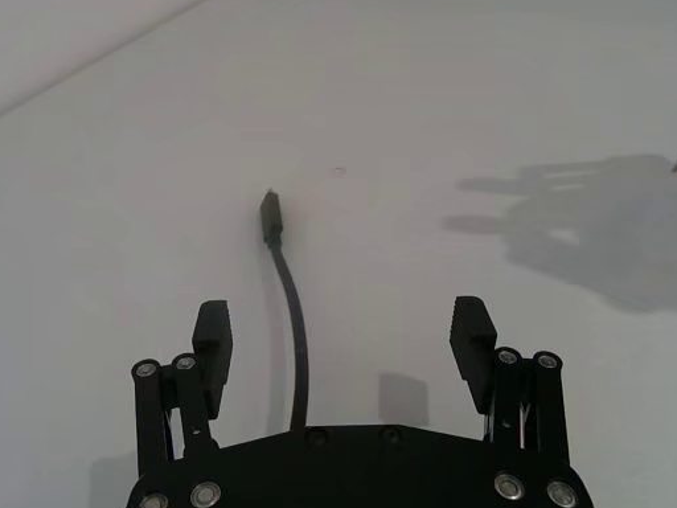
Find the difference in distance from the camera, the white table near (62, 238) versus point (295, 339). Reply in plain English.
Something like 2.5 inches.
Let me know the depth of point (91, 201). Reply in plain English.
Around 11.9 inches.
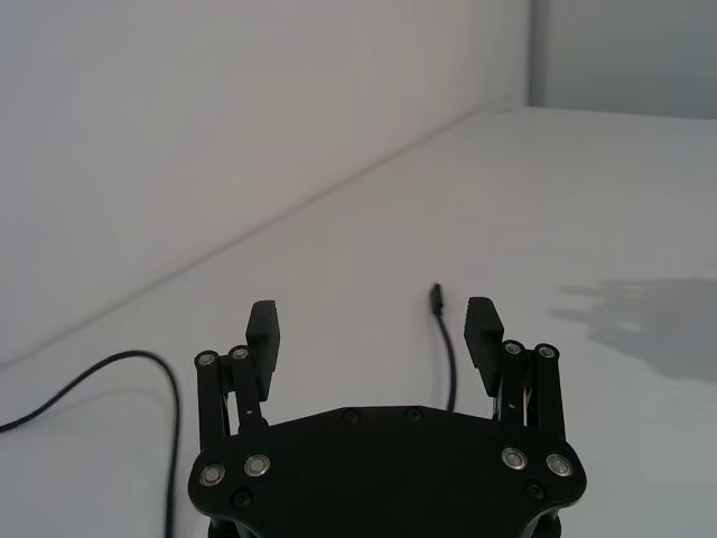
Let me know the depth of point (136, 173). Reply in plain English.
Around 16.9 inches.
